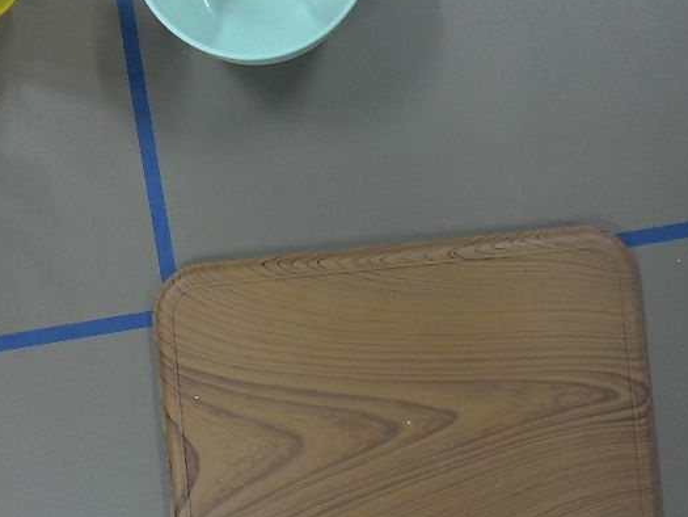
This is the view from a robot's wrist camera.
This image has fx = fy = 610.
Q: How distant is the surface at [269, 243] from the surface at [113, 179], in cm? Reply in plain English.
A: Around 10.6 cm, point to point.
Q: Does the surface at [299, 383] lie beyond 10 cm of the camera? True or false?
A: true
Q: How far is the surface at [113, 179] from me, looking through this camera, in cm? Reply in plain English.
A: The surface at [113, 179] sits about 38.0 cm away.
Q: Is the surface at [269, 243] at less than 90 cm from the camera? True or false?
A: true
Q: Would you say the surface at [433, 9] sits under 78 cm away from the camera? True or false?
A: true
Q: Please determine how far apart the surface at [433, 9] and the surface at [389, 106] are. (Unit: cm) Reply in plain English.
A: Looks like 6.9 cm.
Q: In this picture, how far from the camera is the surface at [11, 432], in cm? Reply in plain English.
A: Somewhere near 37.0 cm.
Q: Taking 80 cm as the threshold, is the surface at [389, 106] beyond it from the camera? True or false?
A: false
